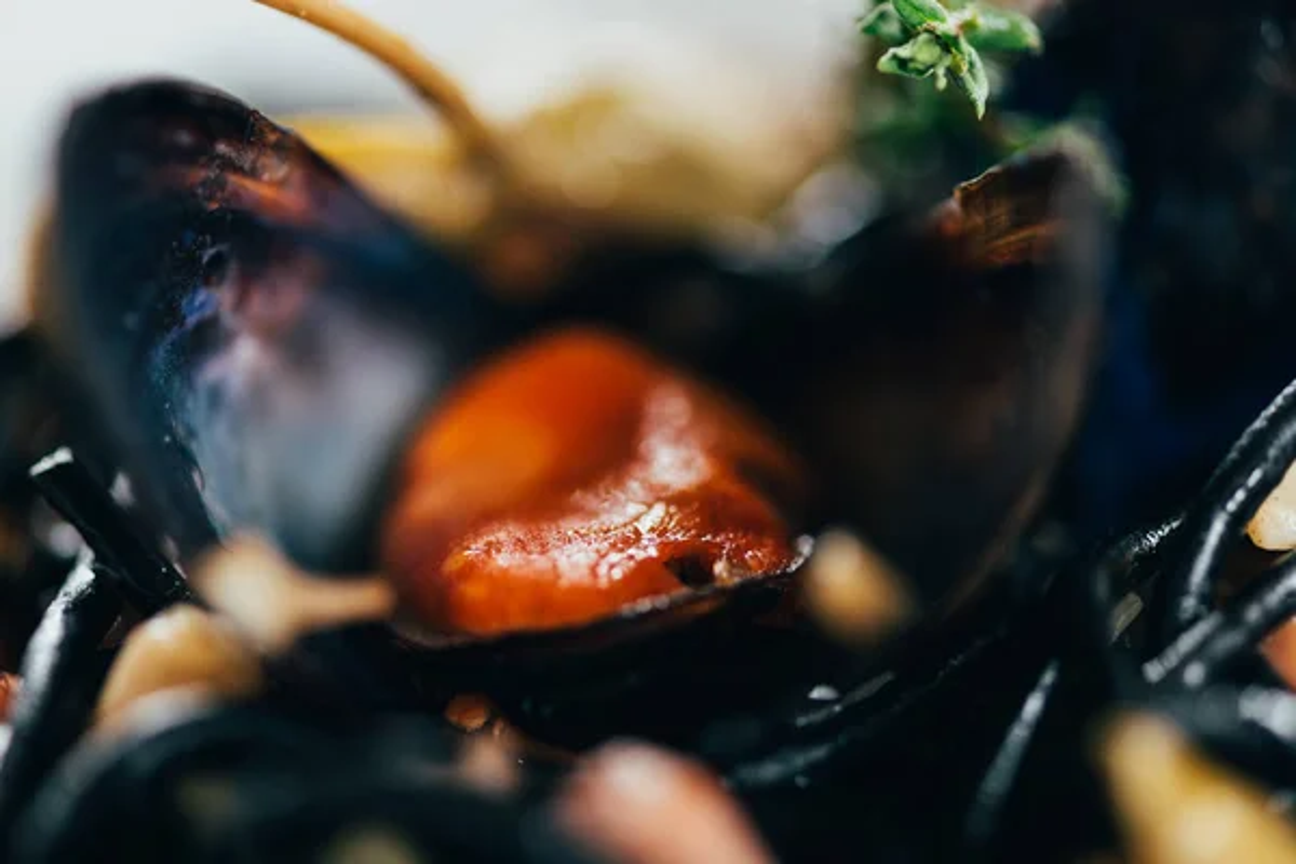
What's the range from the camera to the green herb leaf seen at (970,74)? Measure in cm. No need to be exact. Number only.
10
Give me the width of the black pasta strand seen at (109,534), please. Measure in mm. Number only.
3
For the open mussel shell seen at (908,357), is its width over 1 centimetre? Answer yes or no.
Yes.
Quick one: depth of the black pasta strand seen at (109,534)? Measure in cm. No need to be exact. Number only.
10
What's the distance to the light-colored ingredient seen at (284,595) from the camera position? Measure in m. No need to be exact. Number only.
0.09
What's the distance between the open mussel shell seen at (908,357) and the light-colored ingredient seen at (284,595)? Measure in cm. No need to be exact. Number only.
5
